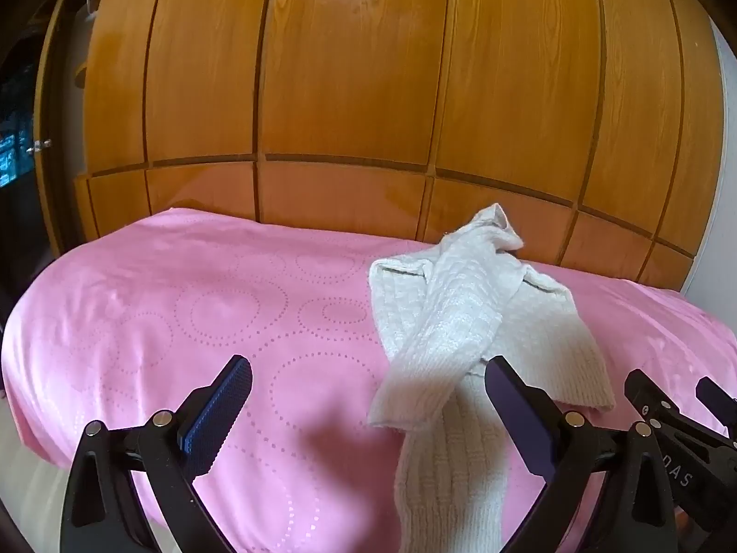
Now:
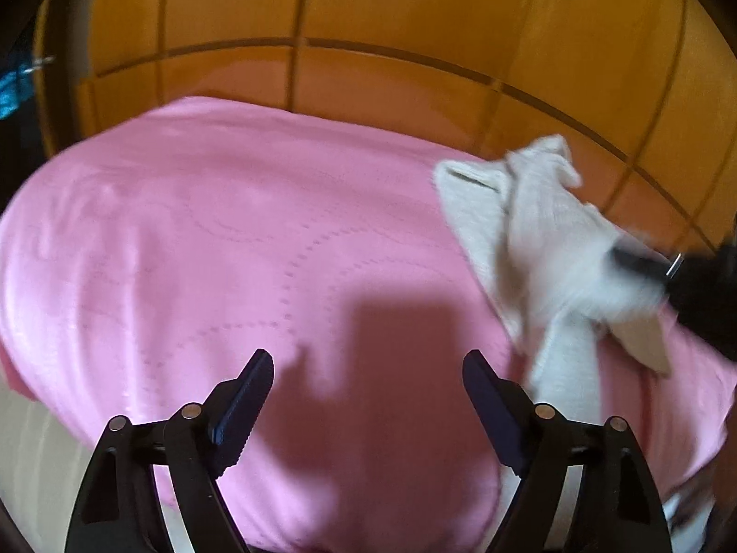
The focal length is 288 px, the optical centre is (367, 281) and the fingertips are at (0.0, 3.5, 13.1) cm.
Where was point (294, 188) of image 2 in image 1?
[253, 301]
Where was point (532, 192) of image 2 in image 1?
[440, 278]
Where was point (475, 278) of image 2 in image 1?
[387, 362]
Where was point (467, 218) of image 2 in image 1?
[387, 311]
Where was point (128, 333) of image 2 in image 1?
[139, 406]
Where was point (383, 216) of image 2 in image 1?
[317, 319]
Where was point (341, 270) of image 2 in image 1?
[282, 363]
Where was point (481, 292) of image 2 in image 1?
[386, 373]
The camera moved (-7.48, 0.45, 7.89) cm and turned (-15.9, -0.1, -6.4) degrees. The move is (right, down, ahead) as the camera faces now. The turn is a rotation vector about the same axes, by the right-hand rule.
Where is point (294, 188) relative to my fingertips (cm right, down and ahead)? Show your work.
In image 1: (253, 301)
Lens distortion: too large to triangulate
Estimated depth ≈ 28.2 cm
Right of the camera ≈ -7.6 cm
Down from the camera ≈ -9.6 cm
Offset = (right, down, depth) - fingertips = (-7.6, -9.6, 28.2) - (0.0, 3.5, 13.1) = (-7.6, -13.1, 15.1) cm
Is that point where the fingertips would close? no
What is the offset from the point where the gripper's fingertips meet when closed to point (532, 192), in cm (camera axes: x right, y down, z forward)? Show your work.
In image 1: (440, 278)
Lens distortion: too large to triangulate
Estimated depth ≈ 27.3 cm
Right of the camera ≈ 18.4 cm
Down from the camera ≈ -9.9 cm
Offset = (right, down, depth) - fingertips = (18.4, -9.9, 27.3) - (0.0, 3.5, 13.1) = (18.4, -13.4, 14.2) cm
Is that point where the fingertips would close? no
